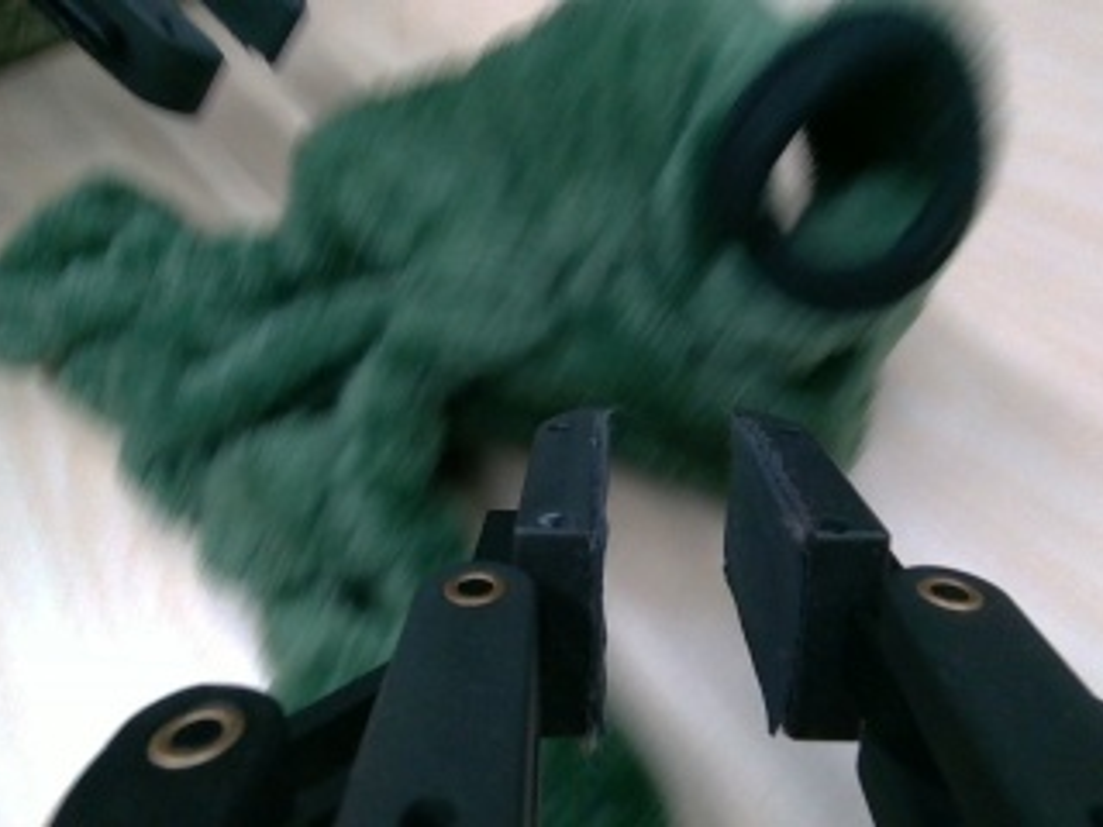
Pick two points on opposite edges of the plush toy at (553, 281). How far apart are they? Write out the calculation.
Real span: about 19.3 cm
Endpoints: (131, 471), (974, 93)
Span in pixels = sqrt((974 - 131)^2 + (471 - 93)^2) = 924 px
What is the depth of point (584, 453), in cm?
9.0
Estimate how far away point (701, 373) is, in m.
0.145
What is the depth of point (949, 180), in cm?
13.0
